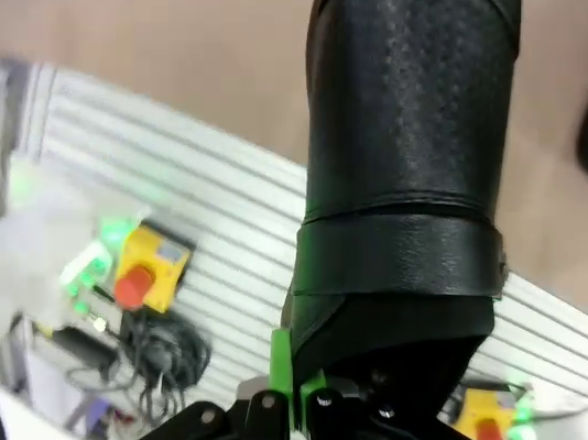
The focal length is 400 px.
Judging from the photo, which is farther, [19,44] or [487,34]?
[19,44]

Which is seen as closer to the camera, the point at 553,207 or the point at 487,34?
the point at 487,34

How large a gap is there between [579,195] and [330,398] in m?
0.27

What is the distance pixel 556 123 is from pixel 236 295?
413mm

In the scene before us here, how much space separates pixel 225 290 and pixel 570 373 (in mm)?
521

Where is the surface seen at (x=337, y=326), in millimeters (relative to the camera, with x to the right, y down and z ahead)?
(12, 30, 110)

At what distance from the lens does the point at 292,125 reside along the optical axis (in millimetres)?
276

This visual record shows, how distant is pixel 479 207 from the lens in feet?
0.35

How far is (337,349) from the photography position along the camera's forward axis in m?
0.11

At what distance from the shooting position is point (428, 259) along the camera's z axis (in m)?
0.10

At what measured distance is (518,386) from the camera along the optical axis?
485 mm

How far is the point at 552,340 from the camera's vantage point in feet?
1.48

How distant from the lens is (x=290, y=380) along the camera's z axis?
4.47 inches

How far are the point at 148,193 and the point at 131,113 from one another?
100 mm

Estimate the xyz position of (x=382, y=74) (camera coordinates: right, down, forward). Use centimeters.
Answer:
(2.5, -4.2, 10.8)

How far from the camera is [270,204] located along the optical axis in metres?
0.45

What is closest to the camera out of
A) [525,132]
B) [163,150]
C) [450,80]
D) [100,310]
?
[450,80]

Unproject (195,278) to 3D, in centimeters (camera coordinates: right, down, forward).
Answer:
(-12.9, 7.6, 51.0)

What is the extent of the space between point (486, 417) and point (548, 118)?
399 millimetres

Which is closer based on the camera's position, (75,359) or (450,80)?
(450,80)

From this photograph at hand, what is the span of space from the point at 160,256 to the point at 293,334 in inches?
14.01

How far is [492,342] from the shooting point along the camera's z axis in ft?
1.53

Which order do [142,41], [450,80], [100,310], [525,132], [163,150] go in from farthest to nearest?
[100,310] > [163,150] > [142,41] > [525,132] > [450,80]
